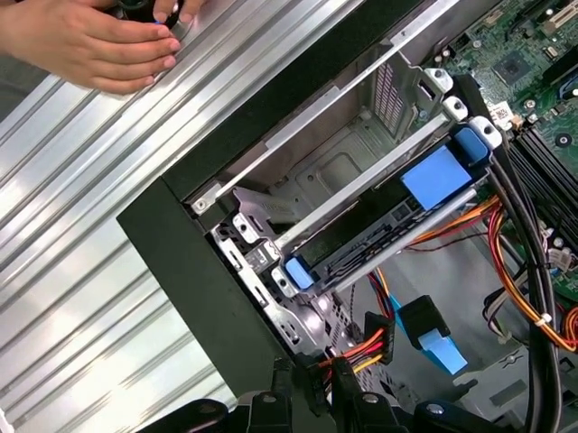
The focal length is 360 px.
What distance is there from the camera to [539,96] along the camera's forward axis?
0.286 meters

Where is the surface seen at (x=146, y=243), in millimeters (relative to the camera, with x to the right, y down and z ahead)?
(-74, 12, 185)

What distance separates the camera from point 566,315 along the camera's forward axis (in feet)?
0.841

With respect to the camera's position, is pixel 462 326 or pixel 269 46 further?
pixel 269 46

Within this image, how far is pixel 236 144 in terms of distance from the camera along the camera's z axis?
17.5cm

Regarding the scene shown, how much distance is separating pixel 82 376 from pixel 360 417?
0.406 metres

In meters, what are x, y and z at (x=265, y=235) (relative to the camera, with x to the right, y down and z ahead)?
(-0.013, 0.009, 0.202)

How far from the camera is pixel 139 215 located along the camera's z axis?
0.186 metres

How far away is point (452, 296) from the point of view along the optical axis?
0.317m

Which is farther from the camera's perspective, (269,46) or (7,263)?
(7,263)

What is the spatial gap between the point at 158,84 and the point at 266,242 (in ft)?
0.899

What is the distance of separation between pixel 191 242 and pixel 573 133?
1.003ft

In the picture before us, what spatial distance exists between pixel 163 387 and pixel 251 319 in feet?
0.867

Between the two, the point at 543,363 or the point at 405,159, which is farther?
the point at 543,363

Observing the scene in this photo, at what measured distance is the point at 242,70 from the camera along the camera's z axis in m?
0.358

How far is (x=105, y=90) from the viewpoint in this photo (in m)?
0.363

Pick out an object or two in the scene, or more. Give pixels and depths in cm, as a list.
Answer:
- disk (379, 236): 18.3 cm

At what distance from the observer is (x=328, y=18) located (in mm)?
340
